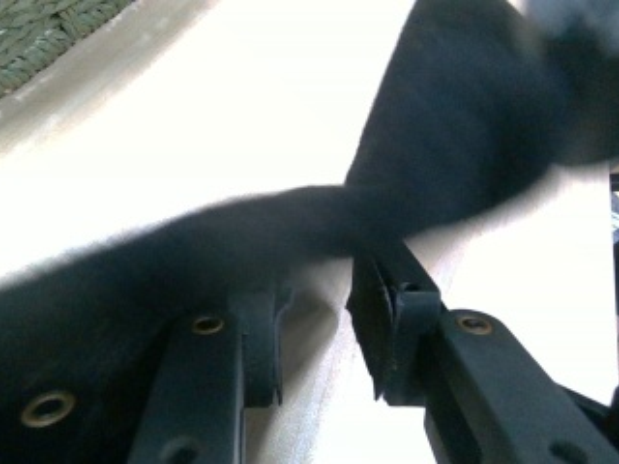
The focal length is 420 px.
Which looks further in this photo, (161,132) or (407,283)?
(161,132)

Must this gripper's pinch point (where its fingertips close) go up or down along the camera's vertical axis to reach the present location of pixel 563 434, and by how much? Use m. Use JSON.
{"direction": "down", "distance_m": 0.018}

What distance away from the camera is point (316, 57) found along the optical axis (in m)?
0.163

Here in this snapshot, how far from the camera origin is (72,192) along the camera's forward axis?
0.342 feet

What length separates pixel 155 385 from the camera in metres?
0.057

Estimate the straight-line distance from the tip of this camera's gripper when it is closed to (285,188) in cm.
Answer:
2.0

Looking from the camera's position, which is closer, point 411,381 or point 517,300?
point 411,381

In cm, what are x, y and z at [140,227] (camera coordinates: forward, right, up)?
(8.9, -3.7, 0.1)

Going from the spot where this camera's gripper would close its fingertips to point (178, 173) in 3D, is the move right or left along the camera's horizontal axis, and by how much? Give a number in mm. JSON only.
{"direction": "left", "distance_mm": 39}

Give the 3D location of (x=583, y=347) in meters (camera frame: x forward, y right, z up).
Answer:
(0.139, 0.086, -0.036)

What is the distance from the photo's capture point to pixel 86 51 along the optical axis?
0.127 meters

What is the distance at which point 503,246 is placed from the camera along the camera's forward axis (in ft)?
0.481

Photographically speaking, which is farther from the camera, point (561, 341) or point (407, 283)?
point (561, 341)

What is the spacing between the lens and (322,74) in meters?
0.160

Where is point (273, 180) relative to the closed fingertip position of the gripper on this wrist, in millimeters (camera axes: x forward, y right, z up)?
(9, -12, 21)

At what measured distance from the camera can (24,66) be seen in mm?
110

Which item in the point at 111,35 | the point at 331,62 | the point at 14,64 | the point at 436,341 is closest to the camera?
the point at 436,341

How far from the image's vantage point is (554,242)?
15.9cm

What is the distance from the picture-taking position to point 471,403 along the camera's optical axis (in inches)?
2.36

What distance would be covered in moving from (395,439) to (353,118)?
0.337 ft

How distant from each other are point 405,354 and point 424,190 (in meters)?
0.069

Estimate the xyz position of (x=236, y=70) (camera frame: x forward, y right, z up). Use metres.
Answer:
(0.145, -0.026, 0.057)

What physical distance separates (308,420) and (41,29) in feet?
0.414

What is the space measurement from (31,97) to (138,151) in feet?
0.111

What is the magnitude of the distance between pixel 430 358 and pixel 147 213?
0.223ft

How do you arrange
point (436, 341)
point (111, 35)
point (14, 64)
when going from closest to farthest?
point (436, 341)
point (14, 64)
point (111, 35)

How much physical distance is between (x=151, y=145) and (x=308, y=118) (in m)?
0.055
